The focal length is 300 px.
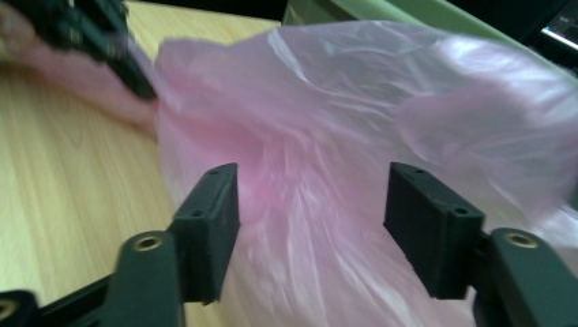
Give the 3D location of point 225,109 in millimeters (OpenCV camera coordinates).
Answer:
(-50, -43, 236)

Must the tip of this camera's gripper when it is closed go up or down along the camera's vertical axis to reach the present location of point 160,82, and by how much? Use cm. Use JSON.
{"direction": "up", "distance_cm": 7.1}

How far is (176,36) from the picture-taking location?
45.9 centimetres

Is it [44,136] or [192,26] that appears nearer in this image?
[44,136]

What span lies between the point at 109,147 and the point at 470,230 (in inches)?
11.11

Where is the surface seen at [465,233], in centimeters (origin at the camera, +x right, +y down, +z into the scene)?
(4.2, 1.7, 7.0)

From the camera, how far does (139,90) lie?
23.1 cm

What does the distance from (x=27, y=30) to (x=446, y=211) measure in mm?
247

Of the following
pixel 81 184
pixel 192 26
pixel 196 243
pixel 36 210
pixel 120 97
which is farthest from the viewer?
pixel 192 26

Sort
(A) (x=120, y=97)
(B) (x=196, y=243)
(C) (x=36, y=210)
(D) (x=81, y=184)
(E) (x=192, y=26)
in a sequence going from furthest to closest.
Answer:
(E) (x=192, y=26) > (A) (x=120, y=97) > (D) (x=81, y=184) > (C) (x=36, y=210) > (B) (x=196, y=243)

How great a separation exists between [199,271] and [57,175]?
0.731ft

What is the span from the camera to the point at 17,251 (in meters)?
0.183

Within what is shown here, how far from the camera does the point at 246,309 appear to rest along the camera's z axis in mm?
202

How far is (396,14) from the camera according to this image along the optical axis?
11.20 inches

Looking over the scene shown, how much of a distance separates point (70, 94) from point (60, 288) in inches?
7.78

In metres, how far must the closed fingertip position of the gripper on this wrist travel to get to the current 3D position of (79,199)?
0.198

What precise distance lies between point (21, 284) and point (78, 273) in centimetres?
2.7

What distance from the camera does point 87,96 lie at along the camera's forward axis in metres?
0.290

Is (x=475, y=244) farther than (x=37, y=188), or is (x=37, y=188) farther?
(x=37, y=188)

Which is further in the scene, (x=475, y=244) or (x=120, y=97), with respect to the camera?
(x=120, y=97)

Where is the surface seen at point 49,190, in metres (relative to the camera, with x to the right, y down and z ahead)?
(-0.176, 0.020, 0.217)

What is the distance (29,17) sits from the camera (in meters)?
0.181

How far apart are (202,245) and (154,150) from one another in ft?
0.783

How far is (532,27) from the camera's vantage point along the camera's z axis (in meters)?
1.278

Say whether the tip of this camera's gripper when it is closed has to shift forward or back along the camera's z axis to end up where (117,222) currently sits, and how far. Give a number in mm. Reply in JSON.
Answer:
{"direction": "forward", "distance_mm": 107}

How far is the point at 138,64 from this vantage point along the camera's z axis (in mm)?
223

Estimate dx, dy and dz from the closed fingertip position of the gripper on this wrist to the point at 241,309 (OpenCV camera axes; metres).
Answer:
(-0.041, 0.094, 0.091)
